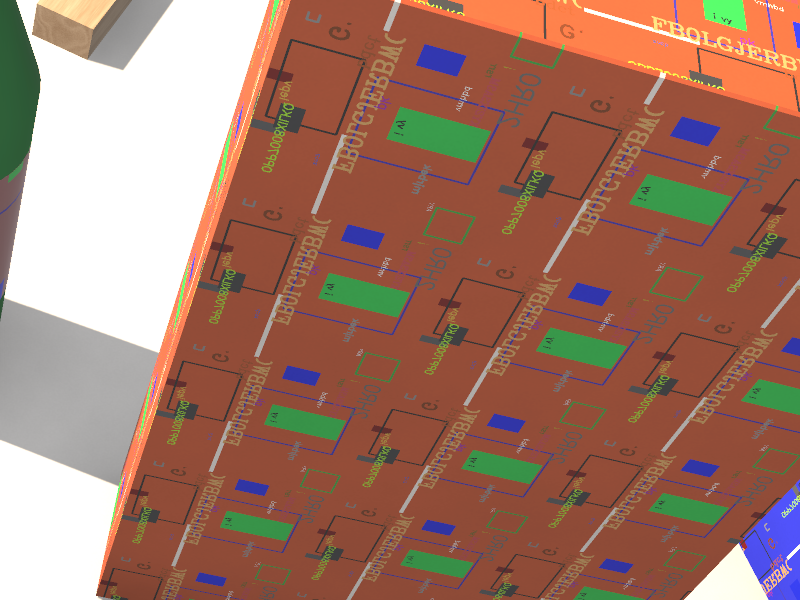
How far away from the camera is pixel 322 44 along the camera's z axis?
0.327 meters

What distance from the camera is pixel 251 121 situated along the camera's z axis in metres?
0.346

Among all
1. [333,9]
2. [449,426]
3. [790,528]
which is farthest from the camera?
[790,528]

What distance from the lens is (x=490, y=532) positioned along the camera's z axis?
1.564 feet

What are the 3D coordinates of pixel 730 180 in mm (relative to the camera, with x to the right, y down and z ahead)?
(78, -28, 352)

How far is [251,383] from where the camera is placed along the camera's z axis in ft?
1.389

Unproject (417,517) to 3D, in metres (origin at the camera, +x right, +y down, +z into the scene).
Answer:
(0.006, 0.068, 0.472)

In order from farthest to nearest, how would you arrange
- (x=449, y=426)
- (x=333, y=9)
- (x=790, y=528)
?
(x=790, y=528) > (x=449, y=426) > (x=333, y=9)

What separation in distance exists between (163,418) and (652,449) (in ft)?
0.469

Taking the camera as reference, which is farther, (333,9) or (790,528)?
(790,528)

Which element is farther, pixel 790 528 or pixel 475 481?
pixel 790 528

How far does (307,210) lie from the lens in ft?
1.207

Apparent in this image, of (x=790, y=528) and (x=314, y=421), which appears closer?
(x=314, y=421)

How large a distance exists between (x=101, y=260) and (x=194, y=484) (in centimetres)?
17.7

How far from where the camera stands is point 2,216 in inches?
19.39

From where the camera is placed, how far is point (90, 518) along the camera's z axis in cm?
54.1

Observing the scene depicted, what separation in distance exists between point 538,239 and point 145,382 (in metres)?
0.256

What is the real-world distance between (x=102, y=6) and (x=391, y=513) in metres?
0.318

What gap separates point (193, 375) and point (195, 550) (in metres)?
0.096

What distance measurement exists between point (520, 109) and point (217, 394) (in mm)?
138

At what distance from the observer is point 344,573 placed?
0.501m

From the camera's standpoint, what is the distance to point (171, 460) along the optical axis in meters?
0.455

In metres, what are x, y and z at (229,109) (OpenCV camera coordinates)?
(-0.079, -0.088, 0.691)
